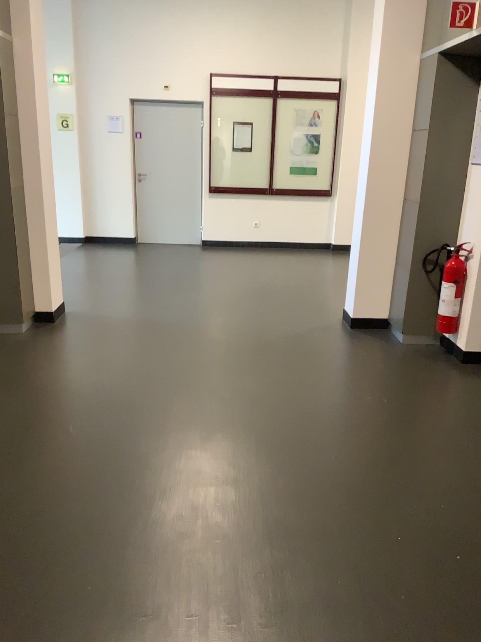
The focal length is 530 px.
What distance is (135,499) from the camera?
2.25 m

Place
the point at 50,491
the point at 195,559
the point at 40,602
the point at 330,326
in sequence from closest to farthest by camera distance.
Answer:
the point at 40,602 < the point at 195,559 < the point at 50,491 < the point at 330,326

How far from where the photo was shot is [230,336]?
420 centimetres

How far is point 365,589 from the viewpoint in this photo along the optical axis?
6.01 ft

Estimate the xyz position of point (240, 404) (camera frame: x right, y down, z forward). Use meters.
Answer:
(-0.01, 0.49, 3.11)

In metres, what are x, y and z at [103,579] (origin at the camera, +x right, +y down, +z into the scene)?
(-0.48, 0.89, 1.83)

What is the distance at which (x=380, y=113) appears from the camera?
13.2ft

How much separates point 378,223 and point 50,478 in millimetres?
3089

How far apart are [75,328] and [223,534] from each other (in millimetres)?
2633

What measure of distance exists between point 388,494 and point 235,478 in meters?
0.68

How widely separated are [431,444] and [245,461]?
99 cm

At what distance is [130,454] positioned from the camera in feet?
8.43

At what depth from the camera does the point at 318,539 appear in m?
2.06

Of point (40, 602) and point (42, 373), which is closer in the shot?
point (40, 602)

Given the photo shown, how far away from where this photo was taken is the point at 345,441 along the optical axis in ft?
9.06

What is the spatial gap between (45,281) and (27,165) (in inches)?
36.0

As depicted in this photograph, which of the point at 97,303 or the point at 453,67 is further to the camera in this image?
the point at 97,303

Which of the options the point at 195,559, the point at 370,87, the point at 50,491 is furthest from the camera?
the point at 370,87

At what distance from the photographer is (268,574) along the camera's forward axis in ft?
6.15

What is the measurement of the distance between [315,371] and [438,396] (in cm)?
79

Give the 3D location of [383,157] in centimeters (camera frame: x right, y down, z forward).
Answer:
(109, -124, 411)

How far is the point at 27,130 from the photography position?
3.88 m

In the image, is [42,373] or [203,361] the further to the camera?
[203,361]
